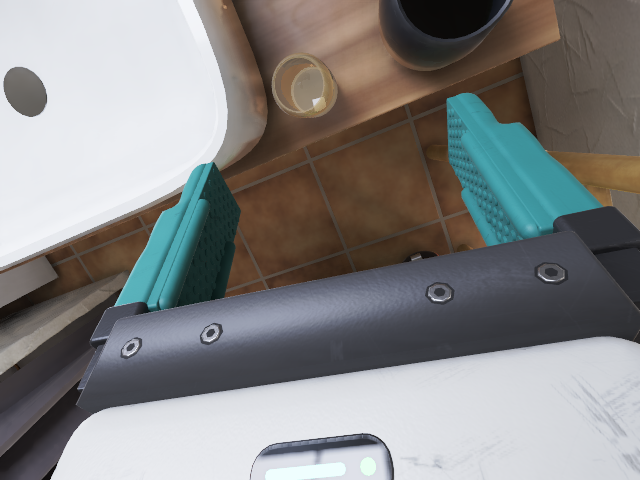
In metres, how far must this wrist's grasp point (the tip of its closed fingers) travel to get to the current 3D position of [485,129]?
0.06

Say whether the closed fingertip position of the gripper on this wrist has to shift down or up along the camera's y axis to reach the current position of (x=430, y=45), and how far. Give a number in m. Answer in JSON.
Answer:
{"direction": "up", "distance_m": 0.095}

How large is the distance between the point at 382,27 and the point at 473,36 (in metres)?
0.08

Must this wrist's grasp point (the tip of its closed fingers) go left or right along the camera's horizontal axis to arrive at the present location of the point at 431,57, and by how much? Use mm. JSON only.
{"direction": "right", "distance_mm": 76}

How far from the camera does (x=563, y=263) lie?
5.8 cm

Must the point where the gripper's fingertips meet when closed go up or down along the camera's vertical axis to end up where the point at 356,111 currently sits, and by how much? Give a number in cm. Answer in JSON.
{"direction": "up", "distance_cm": 9.3}

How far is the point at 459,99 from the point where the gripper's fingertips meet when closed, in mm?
53

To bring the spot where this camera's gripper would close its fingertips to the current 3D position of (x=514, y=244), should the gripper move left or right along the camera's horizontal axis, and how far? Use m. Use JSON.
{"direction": "right", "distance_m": 0.030}

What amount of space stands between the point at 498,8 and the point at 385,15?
7.6 centimetres

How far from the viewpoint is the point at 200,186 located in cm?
13.5

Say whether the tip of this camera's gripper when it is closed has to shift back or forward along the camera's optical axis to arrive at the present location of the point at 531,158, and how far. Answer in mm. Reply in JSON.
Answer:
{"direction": "back", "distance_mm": 56}

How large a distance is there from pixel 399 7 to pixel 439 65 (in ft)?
0.23

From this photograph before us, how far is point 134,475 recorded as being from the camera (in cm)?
5.2

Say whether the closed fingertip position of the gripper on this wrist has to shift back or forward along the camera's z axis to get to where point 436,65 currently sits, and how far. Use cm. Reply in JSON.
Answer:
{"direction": "forward", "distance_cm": 12.8}

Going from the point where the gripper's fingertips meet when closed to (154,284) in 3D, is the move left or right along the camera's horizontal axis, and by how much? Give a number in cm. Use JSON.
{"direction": "left", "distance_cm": 5.2}

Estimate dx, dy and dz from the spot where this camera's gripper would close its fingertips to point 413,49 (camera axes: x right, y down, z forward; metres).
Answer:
(0.062, -0.103, 0.103)

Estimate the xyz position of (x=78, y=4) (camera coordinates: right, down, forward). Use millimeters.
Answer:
(-222, -216, 325)

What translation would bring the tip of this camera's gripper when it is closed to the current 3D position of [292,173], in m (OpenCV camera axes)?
(-0.100, -0.197, 1.076)

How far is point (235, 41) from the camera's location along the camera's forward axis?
0.914 feet

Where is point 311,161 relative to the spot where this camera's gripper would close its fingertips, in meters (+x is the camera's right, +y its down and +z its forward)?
(-0.034, -0.234, 1.055)
